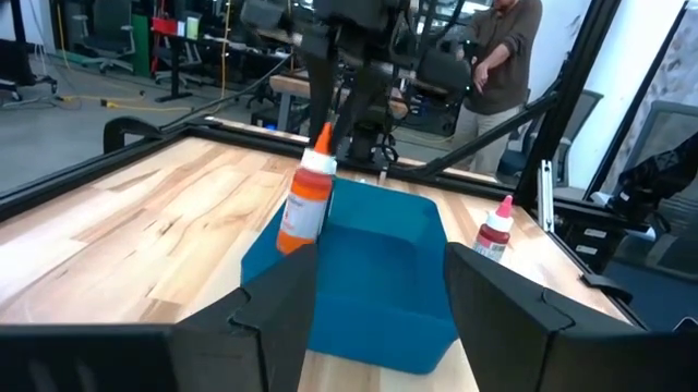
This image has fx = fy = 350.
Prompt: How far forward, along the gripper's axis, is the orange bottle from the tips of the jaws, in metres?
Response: around 0.191 m

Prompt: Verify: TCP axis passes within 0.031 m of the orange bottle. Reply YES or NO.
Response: NO

